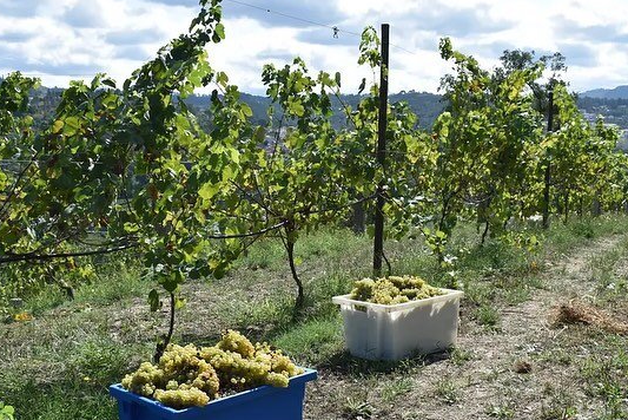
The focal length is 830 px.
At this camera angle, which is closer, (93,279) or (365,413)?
(365,413)

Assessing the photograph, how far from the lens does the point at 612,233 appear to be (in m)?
13.3

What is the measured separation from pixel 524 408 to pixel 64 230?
2960 mm

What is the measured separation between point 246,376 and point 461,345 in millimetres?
2675

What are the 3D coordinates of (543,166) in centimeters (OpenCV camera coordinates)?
(334, -62, 1225)

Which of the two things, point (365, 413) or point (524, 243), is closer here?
point (365, 413)

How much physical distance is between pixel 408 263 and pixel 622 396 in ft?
14.8

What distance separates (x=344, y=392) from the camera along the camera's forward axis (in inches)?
198

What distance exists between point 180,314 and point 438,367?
9.23 feet

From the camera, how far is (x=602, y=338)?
6027 mm

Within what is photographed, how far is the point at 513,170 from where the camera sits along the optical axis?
1051 cm

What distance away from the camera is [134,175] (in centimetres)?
497

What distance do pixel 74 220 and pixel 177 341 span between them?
1.62 metres

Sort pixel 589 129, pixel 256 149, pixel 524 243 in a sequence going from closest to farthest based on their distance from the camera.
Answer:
pixel 256 149 < pixel 524 243 < pixel 589 129

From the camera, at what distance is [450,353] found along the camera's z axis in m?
5.93

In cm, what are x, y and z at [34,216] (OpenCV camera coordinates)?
(-170, 4, 497)

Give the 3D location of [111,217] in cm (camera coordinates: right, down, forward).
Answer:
(-124, 5, 502)

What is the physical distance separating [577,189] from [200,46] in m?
16.3

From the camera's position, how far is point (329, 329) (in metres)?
6.30

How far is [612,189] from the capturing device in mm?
24518

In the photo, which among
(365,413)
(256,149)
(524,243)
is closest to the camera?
(365,413)

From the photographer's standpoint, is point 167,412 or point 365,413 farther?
point 365,413

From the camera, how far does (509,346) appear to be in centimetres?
606
